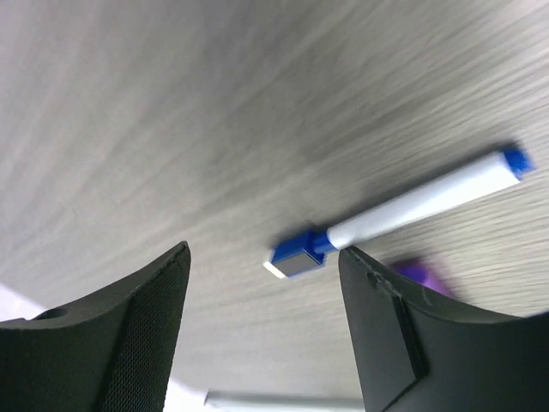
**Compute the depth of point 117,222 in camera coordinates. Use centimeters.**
18.9

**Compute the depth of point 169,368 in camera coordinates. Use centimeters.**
11.6

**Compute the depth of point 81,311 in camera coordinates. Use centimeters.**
7.6

